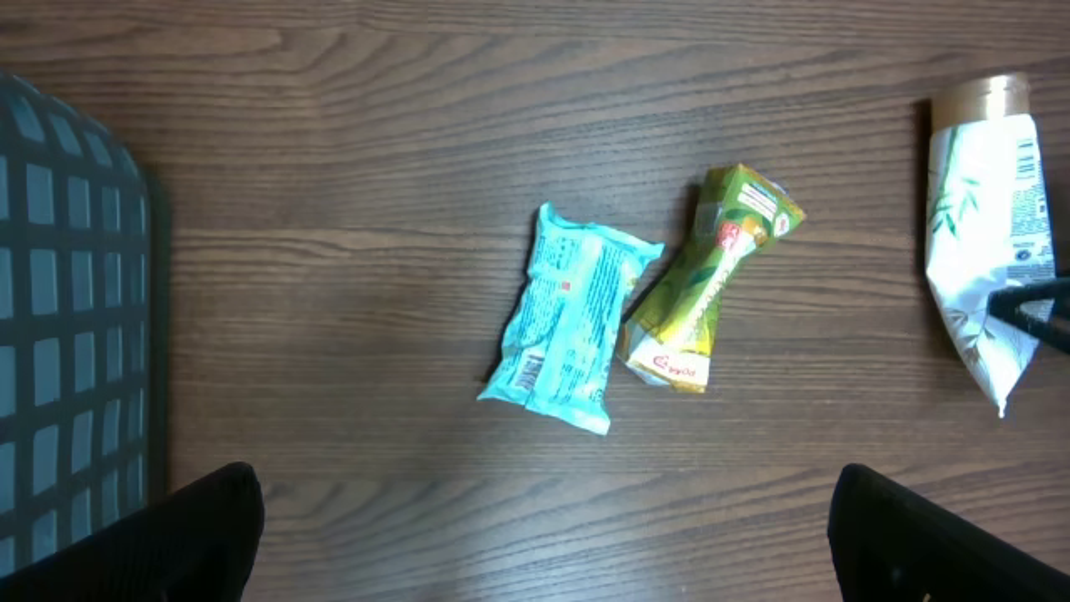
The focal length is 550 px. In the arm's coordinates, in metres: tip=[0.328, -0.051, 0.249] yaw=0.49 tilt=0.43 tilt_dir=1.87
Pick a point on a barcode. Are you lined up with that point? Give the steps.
Barcode: pixel (532, 362)
Spot straight below the gripper: (500, 344)
Error right in the image ≈ 0.020 m
Error up in the image ≈ -0.009 m
Image right, in the arm's axes = (cos(yaw), sin(yaw)) = (cos(0.49), sin(0.49)) = (0.882, 0.471)
Image up, in the arm's axes = (-sin(yaw), cos(yaw)) = (-0.471, 0.882)
Move = error right × image right + error up × image up = 0.020 × (0.882, 0.471) + (-0.009) × (-0.471, 0.882) = (0.022, 0.001) m
Goal = tip + move = (0.328, -0.051) + (0.022, 0.001) = (0.350, -0.050) m
Distance to move = √(0.022² + 0.001²) = 0.022 m
Lined up (within 0.02 m)? 0.022 ≥ 0.02, so no
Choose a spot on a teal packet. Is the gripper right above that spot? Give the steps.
Teal packet: pixel (589, 261)
Spot straight below the gripper: (500, 344)
Error right in the image ≈ 0.052 m
Error up in the image ≈ 0.051 m
Image right, in the arm's axes = (cos(yaw), sin(yaw)) = (cos(0.49), sin(0.49)) = (0.882, 0.471)
Image up, in the arm's axes = (-sin(yaw), cos(yaw)) = (-0.471, 0.882)
Move = error right × image right + error up × image up = 0.052 × (0.882, 0.471) + 0.051 × (-0.471, 0.882) = (0.022, 0.069) m
Goal = tip + move = (0.328, -0.051) + (0.022, 0.069) = (0.350, 0.018) m
Distance to move = √(0.022² + 0.069²) = 0.072 m
Lined up (within 0.02 m)? 0.072 ≥ 0.02, so no
